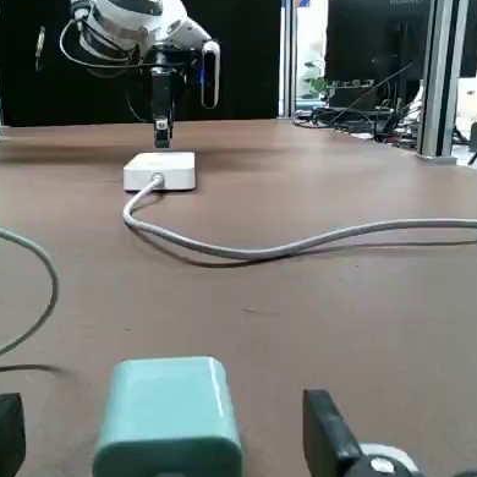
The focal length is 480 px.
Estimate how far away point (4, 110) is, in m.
1.835
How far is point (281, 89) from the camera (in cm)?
188.8
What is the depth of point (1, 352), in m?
0.222
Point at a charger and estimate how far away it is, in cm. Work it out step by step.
Location: (169, 423)
Edge pixels: (98, 439), (239, 436)
Span in the image = √((239 − 98)² + (439 − 436)²) = 141 px
Real span ≈ 4.0 cm
Distance = focal length × real span / span in the image = 480 × 4.0 / 141 = 13.6 cm
